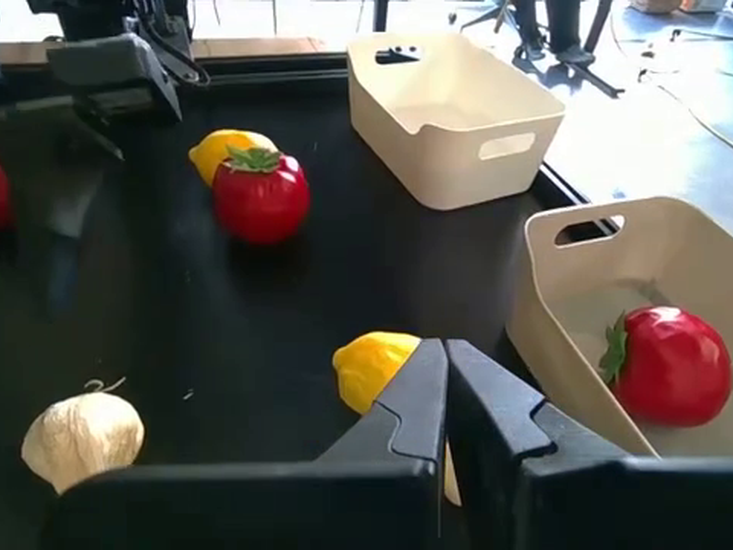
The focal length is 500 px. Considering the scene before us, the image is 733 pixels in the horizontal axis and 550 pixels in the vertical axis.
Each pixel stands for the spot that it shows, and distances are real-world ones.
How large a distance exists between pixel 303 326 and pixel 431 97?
337mm

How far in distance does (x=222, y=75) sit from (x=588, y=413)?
1.615 feet

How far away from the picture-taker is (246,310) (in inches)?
13.00

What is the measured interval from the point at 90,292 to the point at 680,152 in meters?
2.698

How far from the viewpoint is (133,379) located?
0.947ft

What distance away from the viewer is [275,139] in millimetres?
490

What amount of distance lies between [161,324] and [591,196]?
35.7 centimetres

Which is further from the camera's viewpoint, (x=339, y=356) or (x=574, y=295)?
(x=574, y=295)

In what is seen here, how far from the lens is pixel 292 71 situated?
57.8 cm

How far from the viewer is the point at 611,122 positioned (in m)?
2.502

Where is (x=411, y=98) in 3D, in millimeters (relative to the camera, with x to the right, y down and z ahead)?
(50, -191, 537)

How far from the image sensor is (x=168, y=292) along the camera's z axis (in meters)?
0.337

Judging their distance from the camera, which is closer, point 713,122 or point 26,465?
point 26,465

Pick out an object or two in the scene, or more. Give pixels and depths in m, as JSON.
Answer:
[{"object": "red round tomato", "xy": [671, 364], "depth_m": 0.248}]

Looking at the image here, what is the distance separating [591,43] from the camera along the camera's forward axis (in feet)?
9.656

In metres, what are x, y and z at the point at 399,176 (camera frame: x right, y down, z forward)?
(0.030, -0.087, 0.439)

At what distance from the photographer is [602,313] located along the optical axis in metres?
0.339

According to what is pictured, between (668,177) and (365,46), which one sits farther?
(668,177)
